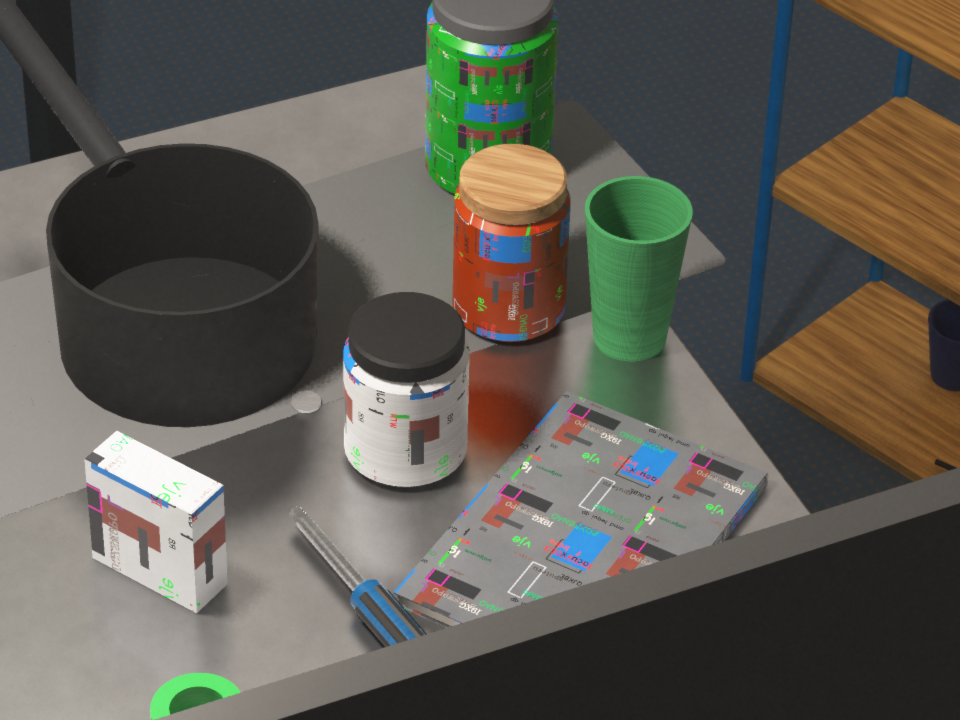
Query: How far back from the lens is the pot near (x=174, y=260)?
Result: 2.12 metres from the camera.
Query: I need the actual distance from the jar near (x=406, y=389) to the spot at pixel (x=446, y=365), not the on-screen one.
Result: Around 0.03 metres.
Query: What distance is the jar near (x=406, y=389) from the camera at?
Result: The camera is 1.91 metres from the jar near (x=406, y=389).
Query: What's the depth of the box near (x=157, y=521) in this frame?
Result: Depth: 1.85 metres.
Query: Work out how far the spot at pixel (x=214, y=678) is from the camera's viewpoint.
Result: Its depth is about 1.82 metres.
